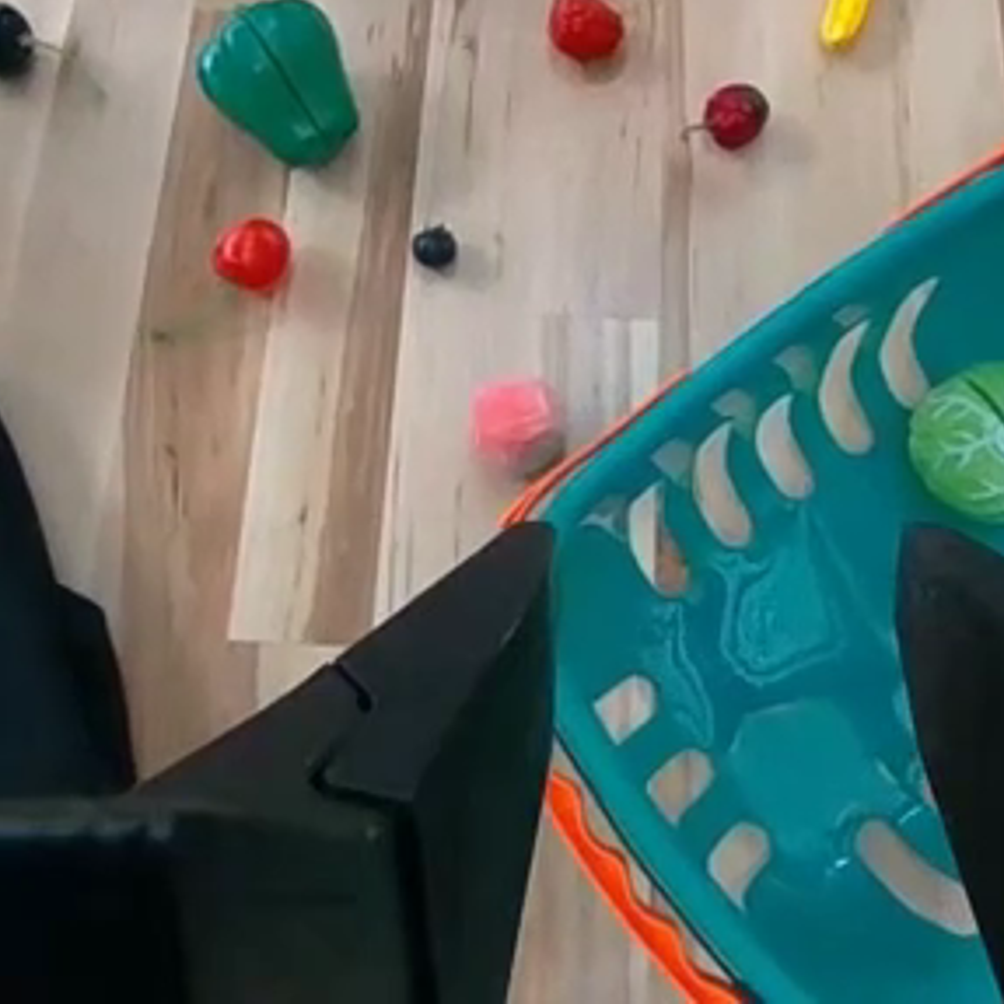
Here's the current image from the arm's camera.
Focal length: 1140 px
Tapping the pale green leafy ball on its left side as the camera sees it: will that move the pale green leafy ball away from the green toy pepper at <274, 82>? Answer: yes
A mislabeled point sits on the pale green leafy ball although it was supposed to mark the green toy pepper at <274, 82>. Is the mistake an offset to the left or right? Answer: right
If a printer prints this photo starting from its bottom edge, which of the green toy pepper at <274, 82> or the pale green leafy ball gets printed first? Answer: the pale green leafy ball
